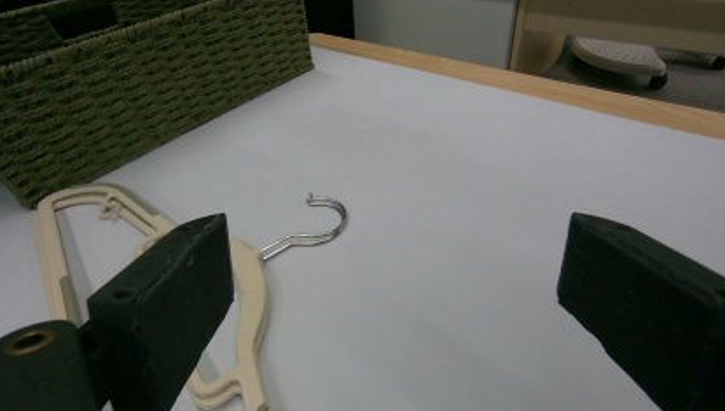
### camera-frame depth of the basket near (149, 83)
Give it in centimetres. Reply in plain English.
In camera coordinates, the basket near (149, 83) has a depth of 38.8 centimetres.

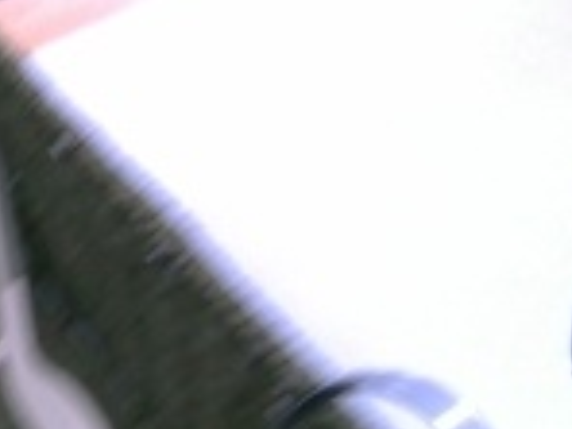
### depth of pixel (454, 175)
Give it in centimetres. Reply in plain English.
In camera coordinates, pixel (454, 175) has a depth of 39.3 centimetres.

